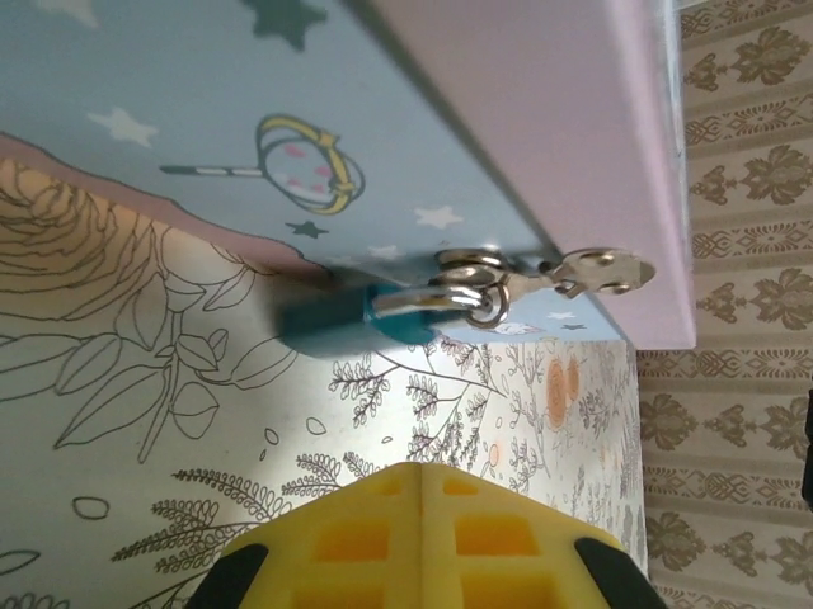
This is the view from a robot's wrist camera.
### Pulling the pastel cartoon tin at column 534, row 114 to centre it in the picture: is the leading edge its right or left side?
left

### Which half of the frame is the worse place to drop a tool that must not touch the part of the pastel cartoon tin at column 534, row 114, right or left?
right

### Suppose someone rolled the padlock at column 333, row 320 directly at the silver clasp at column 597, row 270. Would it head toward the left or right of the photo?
right

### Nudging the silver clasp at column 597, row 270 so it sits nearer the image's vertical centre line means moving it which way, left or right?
left

